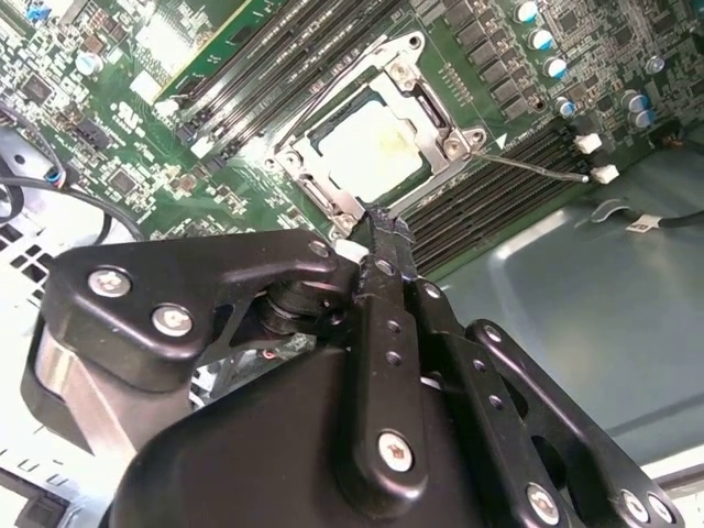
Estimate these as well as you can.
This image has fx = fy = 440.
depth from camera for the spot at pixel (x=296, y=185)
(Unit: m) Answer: About 0.241 meters.
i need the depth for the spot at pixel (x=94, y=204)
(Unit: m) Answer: Maybe 0.244 meters.
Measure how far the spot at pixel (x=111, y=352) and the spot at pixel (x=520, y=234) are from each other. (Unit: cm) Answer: 23.1 centimeters or so.
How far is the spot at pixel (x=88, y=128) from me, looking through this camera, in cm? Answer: Depth: 22.8 centimeters.
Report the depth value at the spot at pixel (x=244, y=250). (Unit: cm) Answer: It's 9.6 centimeters away.
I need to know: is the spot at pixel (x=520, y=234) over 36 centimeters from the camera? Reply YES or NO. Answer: NO
